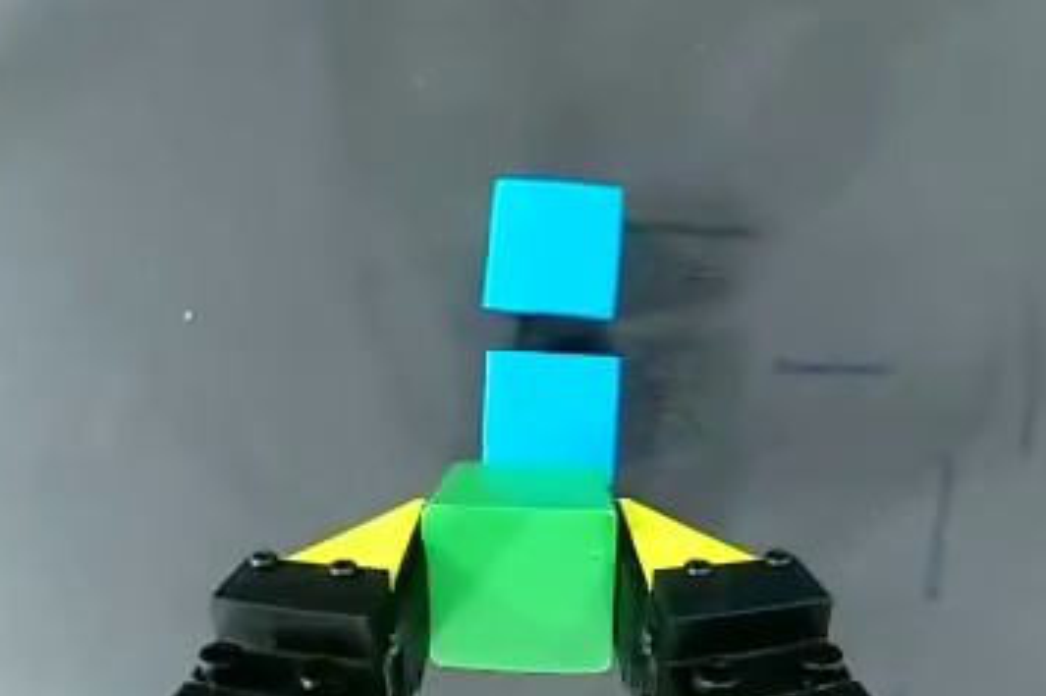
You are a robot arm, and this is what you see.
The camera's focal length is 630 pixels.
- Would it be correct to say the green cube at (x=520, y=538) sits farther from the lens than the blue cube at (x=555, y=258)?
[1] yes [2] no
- [2] no
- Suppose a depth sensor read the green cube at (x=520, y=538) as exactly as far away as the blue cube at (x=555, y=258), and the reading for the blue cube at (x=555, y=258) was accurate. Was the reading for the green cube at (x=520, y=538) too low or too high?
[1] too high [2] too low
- [1] too high
